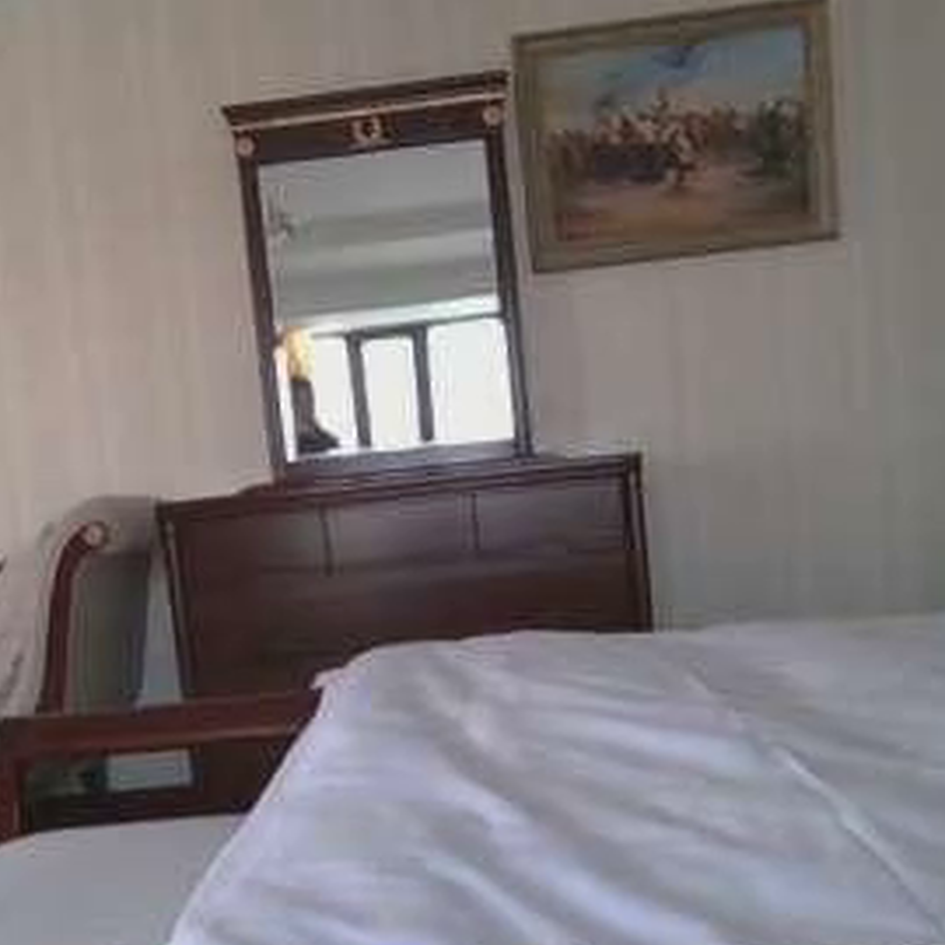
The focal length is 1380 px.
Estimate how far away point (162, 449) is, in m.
3.81
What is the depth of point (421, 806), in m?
0.93
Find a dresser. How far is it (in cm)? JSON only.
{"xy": [295, 575], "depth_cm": 335.9}
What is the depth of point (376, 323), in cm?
370.1
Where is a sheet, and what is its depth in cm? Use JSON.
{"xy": [677, 803], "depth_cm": 87.8}
